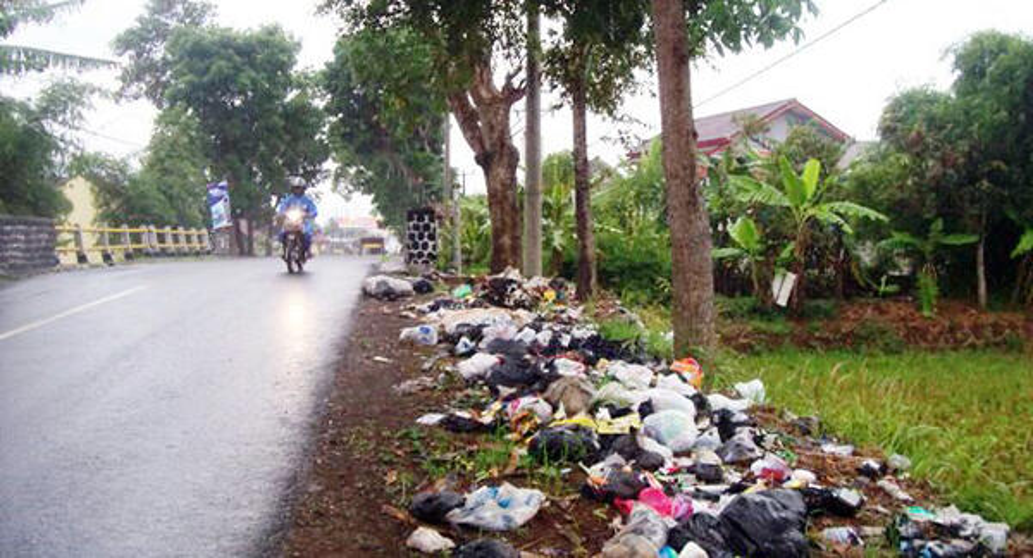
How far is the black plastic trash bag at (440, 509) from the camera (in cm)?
372.1
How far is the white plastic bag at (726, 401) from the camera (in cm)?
571.9
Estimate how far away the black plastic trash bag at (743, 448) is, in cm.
484.8
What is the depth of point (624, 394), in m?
5.39
